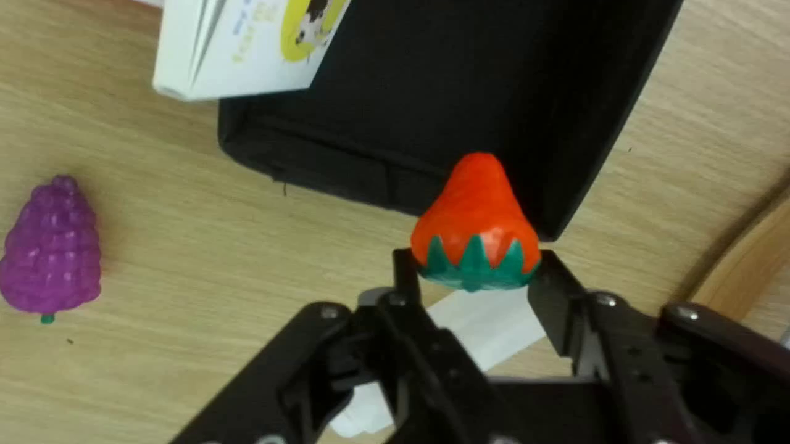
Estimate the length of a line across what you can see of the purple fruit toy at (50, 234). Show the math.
Actual span ≈ 7.4 cm
Edges: (50, 180), (50, 316)
Span in pixels = 316 − 180 = 136 px
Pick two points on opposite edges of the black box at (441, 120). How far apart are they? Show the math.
Actual span ≈ 17.8 cm
Edges: (218, 120), (626, 120)
Span in pixels = 626 − 218 = 408 px
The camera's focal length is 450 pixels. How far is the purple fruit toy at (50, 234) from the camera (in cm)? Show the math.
Depth = focal length × actual span ÷ span in pixels = 450 × 7.4 ÷ 136 = 24.5 cm
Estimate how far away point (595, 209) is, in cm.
29.0
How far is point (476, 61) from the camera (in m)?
0.242
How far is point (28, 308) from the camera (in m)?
0.242
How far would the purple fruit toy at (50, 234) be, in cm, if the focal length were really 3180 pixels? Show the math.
Depth = focal length × actual span ÷ span in pixels = 3180 × 7.4 ÷ 136 = 173.0 cm
